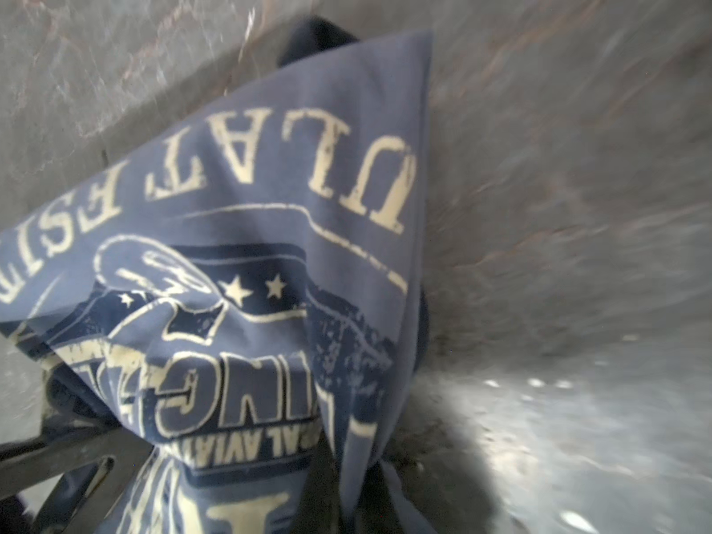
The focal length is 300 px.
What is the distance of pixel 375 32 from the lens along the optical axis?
103 mm

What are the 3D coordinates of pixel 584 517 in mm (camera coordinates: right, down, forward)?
(77, 79, 102)

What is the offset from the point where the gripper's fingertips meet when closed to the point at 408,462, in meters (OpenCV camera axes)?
(0.024, 0.024, 0.029)

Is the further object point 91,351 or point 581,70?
point 91,351

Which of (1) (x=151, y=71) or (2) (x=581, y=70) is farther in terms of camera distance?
(1) (x=151, y=71)

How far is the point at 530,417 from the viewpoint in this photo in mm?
103

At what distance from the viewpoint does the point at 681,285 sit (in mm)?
84

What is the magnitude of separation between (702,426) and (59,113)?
31.6 centimetres

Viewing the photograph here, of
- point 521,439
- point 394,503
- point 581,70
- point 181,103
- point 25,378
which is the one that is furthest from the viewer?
point 25,378

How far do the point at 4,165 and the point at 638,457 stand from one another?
1.236ft

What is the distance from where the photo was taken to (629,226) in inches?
3.39

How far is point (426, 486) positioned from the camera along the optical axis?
12.2cm

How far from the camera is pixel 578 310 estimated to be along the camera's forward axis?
94 mm

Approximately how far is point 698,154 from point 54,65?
0.953ft

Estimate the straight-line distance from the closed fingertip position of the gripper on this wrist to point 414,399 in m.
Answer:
0.035

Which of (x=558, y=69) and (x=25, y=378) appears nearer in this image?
(x=558, y=69)

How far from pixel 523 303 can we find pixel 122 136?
0.204 meters

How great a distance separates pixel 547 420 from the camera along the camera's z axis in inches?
4.00

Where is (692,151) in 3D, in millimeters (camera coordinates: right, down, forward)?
(87, -28, 79)

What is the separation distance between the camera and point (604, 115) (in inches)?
3.33

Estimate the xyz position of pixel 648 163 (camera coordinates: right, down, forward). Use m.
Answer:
(0.079, -0.026, 0.083)

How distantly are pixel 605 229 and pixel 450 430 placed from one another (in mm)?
82

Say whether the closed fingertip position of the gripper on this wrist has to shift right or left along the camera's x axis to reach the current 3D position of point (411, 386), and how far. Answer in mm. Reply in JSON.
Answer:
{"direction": "right", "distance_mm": 25}

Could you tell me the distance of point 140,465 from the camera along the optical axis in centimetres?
13.4

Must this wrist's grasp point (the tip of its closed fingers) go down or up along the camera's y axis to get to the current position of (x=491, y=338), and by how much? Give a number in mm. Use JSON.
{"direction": "up", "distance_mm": 27}

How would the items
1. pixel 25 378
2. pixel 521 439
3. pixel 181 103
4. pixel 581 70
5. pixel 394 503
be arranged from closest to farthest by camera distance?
pixel 394 503 → pixel 581 70 → pixel 521 439 → pixel 181 103 → pixel 25 378

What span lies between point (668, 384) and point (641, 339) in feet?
0.045
